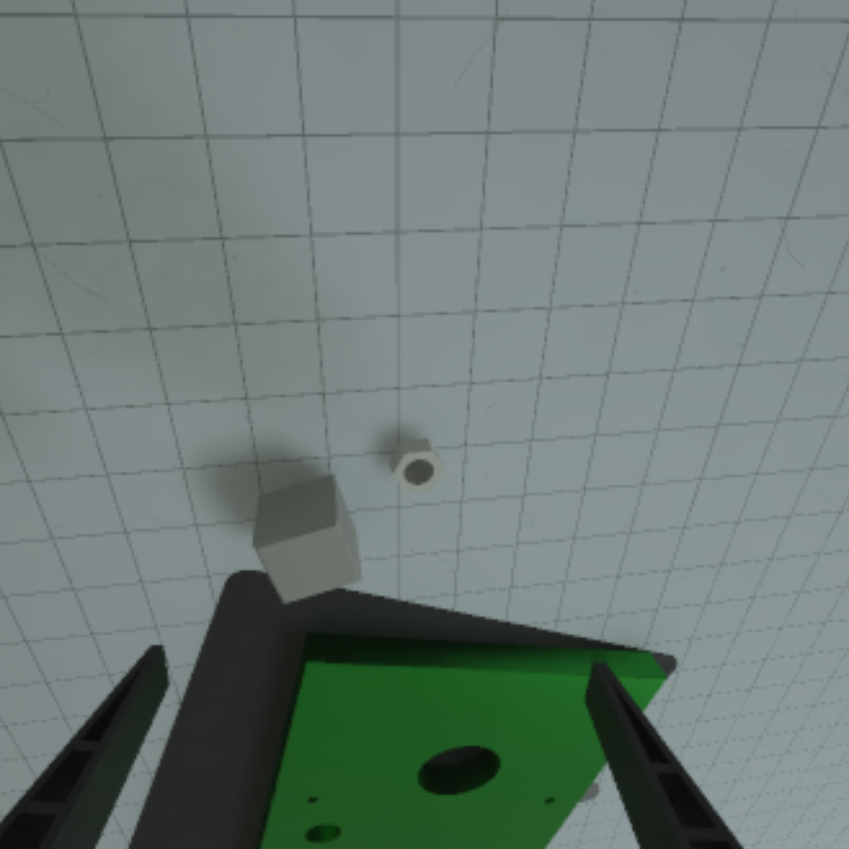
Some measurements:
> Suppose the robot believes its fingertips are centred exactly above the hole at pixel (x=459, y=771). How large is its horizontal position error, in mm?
166 mm.
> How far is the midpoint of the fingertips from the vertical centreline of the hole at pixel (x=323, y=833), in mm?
201 mm.
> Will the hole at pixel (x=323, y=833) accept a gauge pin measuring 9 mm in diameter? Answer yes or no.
Yes.
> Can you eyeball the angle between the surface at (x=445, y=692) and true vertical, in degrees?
90°.
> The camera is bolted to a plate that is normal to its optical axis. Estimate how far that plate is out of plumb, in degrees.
59°.
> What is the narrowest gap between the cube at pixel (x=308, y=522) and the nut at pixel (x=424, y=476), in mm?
19 mm.
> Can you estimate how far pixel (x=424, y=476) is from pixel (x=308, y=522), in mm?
45 mm.
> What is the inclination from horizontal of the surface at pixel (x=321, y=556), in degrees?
0°.
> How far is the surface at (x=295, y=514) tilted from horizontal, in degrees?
90°.
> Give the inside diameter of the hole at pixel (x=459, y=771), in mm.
42 mm.
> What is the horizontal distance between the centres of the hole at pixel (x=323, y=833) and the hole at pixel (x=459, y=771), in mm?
80 mm.
